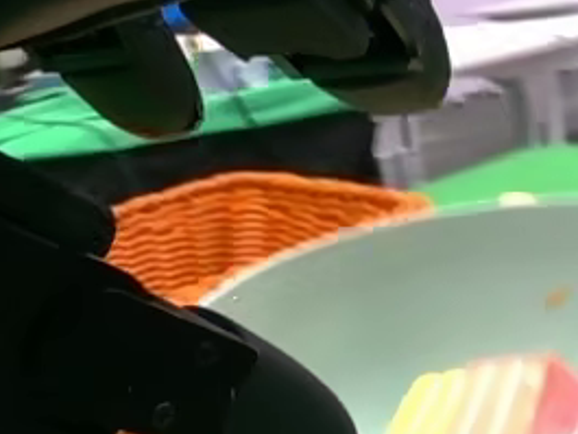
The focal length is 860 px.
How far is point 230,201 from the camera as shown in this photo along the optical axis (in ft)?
1.813

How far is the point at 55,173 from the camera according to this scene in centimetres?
97.9

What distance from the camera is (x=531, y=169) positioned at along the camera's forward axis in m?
0.794

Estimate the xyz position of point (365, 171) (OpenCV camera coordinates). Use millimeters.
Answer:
(108, -66, 1222)

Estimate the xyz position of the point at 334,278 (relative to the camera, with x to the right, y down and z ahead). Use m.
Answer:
(0.018, 0.024, 0.346)

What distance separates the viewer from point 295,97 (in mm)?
1132

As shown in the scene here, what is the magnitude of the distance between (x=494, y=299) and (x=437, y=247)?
0.031 metres

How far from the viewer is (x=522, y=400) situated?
0.261m

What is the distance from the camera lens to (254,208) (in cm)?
54.7

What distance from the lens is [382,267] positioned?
1.156 ft

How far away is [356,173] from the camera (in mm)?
1214

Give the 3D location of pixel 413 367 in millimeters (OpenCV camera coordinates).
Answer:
(50, 61, 348)

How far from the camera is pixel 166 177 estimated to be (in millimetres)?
1057

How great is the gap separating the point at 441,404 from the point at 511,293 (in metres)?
0.081

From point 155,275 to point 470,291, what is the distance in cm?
23.6

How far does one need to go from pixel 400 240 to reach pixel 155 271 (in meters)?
0.219
